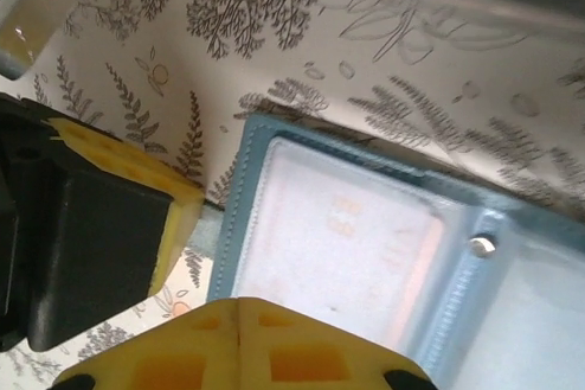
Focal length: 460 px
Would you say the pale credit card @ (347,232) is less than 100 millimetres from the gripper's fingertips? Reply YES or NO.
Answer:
YES
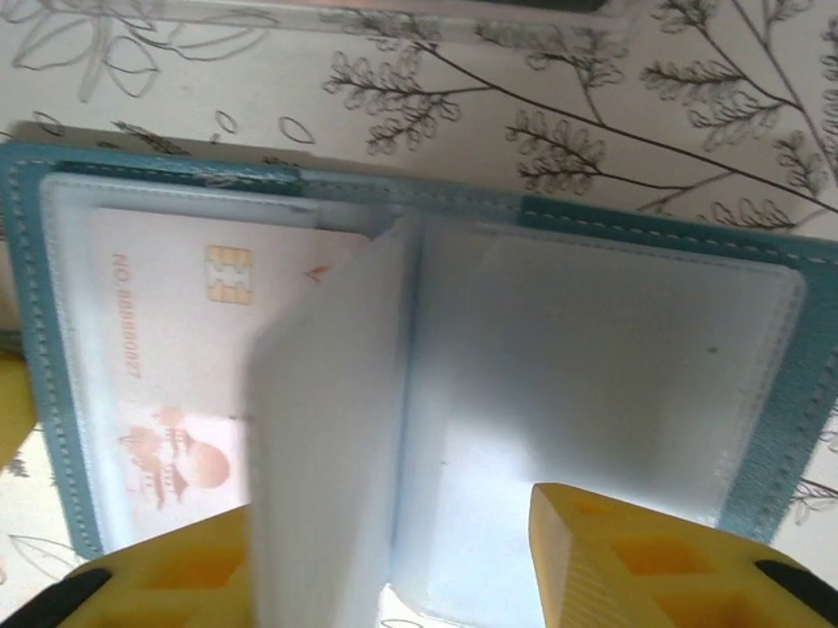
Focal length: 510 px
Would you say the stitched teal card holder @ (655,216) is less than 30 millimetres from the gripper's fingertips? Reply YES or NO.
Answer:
NO
